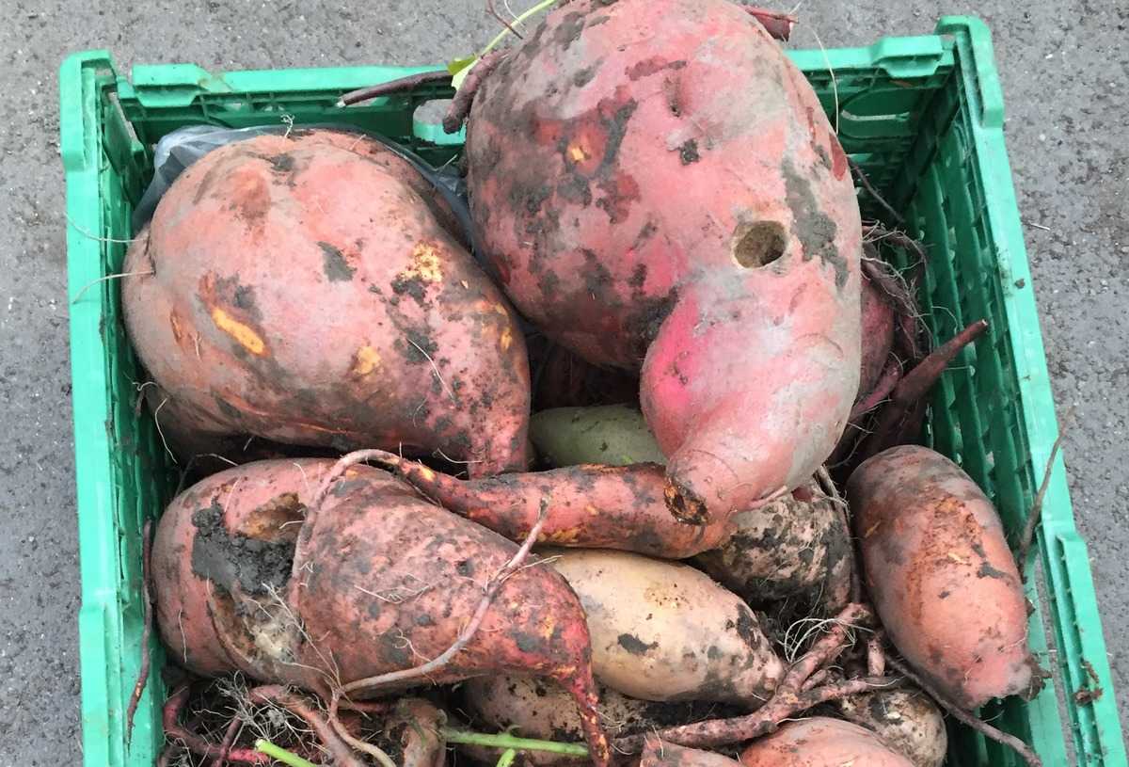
**Question:** i wonder if the round sweet potato at column 322, row 308 is wider than 0.22 m
A: Yes
B: No
**Answer:** B

**Question:** How far into the scene is the green stem at column 512, row 743, counting from the camera?
A: 0.67 m
B: 0.09 m
C: 0.35 m
D: 0.18 m
**Answer:** A

